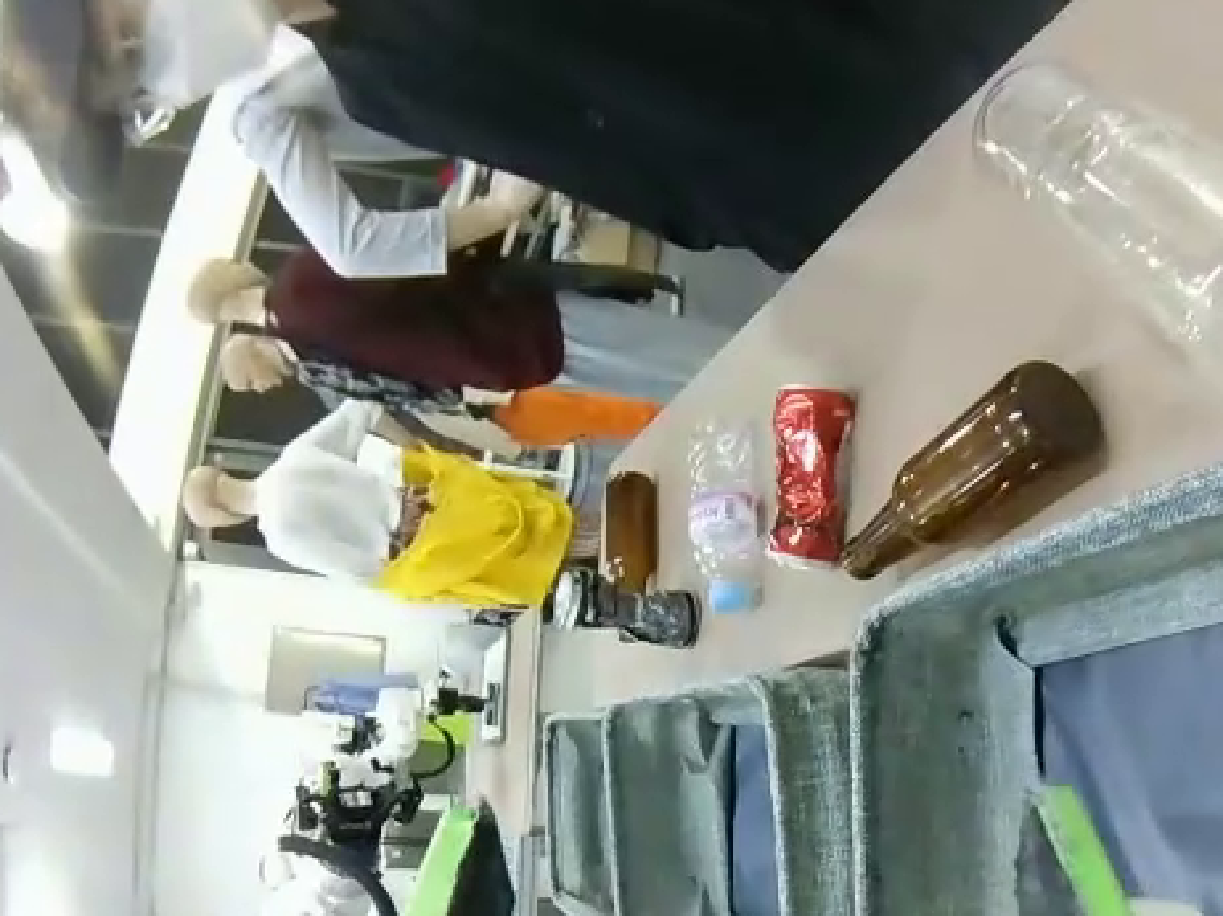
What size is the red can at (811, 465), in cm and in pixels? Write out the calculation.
Physical size ~ 12.2 cm
Edge pixels: (807, 564), (815, 387)
Size in the image = sqrt((815 - 807)**2 + (564 - 387)**2) = 177 px
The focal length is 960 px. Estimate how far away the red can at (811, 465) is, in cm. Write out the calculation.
Distance from the camera = focal length * physical size / size in the image = 960 * 12.2 / 177 = 66.2 cm
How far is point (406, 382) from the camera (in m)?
2.145
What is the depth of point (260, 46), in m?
0.627
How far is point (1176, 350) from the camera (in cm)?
38.5
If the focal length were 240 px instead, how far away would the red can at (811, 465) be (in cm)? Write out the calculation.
Distance from the camera = focal length * physical size / size in the image = 240 * 12.2 / 177 = 16.5 cm
